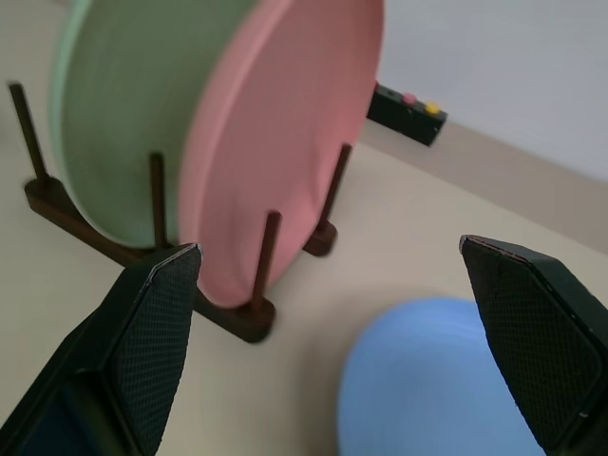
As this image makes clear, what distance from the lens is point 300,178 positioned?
26.6 cm

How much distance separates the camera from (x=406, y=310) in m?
0.252

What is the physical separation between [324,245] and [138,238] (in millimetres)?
136

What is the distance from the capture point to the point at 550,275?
71 mm

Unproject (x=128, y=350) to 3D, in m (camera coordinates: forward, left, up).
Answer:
(0.062, 0.028, -0.020)

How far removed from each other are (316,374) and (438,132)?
39.9cm

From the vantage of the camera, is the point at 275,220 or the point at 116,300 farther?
the point at 275,220

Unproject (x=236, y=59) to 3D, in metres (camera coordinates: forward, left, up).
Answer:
(0.124, 0.021, 0.056)

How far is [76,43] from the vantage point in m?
0.143

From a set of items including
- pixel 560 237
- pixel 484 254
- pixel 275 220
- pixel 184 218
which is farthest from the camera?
pixel 560 237

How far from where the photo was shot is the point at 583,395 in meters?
0.060

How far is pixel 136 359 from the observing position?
64mm

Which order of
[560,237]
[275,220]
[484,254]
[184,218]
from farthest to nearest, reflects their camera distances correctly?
1. [560,237]
2. [275,220]
3. [184,218]
4. [484,254]

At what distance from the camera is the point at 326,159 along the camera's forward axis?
289mm

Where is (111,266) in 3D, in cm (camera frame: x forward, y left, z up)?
(25.5, 12.8, -2.6)

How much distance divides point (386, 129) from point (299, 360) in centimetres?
38.8

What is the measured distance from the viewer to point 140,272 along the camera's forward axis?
74 millimetres

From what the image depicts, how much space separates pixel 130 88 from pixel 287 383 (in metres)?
0.181

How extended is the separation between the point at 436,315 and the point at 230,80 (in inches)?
8.31

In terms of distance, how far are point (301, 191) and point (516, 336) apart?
208 mm

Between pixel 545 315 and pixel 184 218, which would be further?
pixel 184 218

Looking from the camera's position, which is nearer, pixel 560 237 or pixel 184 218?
pixel 184 218

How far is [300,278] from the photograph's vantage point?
0.922 feet
